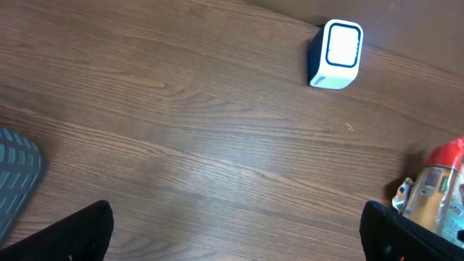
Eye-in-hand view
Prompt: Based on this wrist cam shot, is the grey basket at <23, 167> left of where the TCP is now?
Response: yes

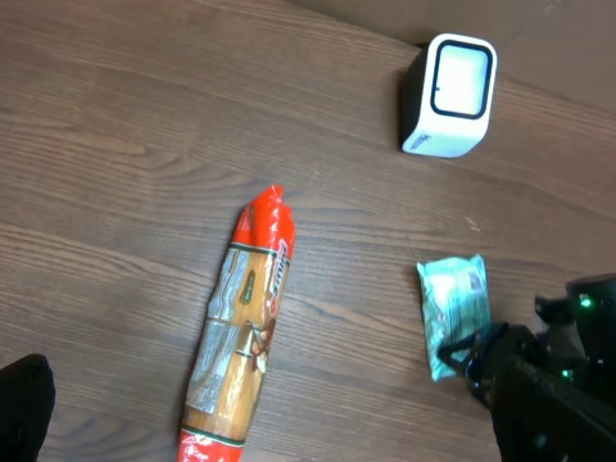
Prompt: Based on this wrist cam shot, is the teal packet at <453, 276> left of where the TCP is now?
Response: no

